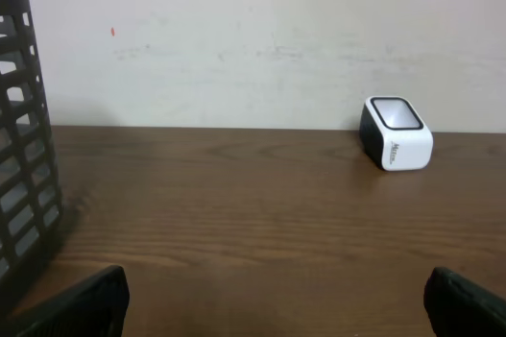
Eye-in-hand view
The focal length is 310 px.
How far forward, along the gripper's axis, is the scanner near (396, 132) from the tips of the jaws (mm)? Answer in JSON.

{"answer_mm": 391}

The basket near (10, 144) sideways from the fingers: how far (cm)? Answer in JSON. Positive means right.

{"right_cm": -19.5}

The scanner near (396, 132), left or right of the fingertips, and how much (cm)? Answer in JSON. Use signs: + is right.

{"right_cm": 18.5}

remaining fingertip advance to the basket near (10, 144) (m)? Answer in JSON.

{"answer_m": 0.141}

